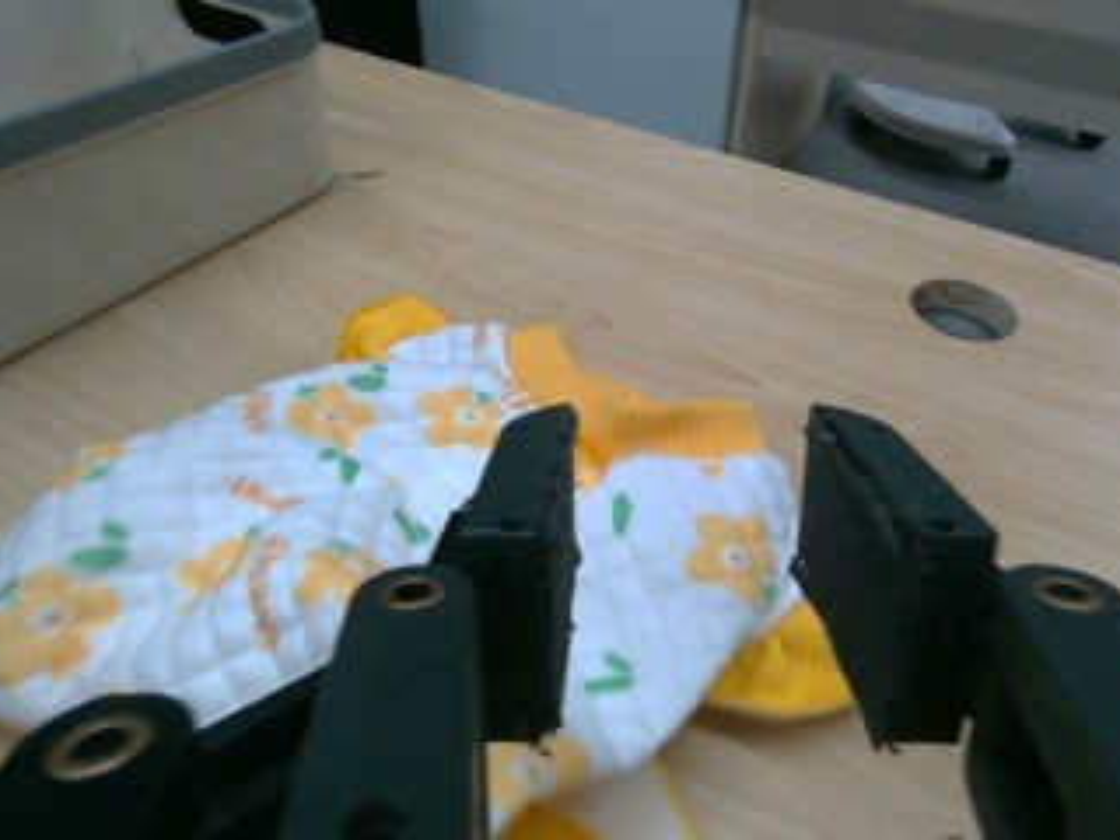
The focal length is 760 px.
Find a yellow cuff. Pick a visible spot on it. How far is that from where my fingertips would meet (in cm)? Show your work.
Where the fingertips would meet: pixel (685, 463), depth ~ 11.2 cm
Yellow cuff: pixel (782, 684), depth ~ 21.2 cm
Ahead = object depth - fingertip depth = 21.2 - 11.2 = 10.0 cm
Right of the fingertips ~ 3.5 cm
Down from the fingertips ~ 6.8 cm
Total distance = sqrt(ahead**2 + right**2 + down**2) = sqrt(10.0**2 + 3.5**2 + 6.8**2) = 12.6 cm
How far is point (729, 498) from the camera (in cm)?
23.3
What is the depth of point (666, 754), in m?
0.207
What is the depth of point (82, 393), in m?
0.299
